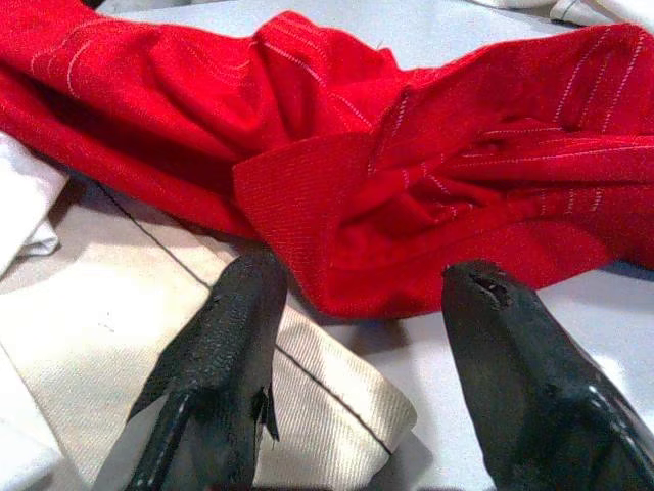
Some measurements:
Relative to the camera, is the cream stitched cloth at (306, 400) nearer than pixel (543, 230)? yes
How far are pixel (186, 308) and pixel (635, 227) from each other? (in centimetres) 15.0 centimetres
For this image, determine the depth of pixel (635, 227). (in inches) 5.3 inches
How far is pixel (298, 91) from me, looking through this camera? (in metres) 0.127 metres
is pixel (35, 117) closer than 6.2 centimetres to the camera no
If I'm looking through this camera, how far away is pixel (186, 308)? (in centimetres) 14.0 centimetres
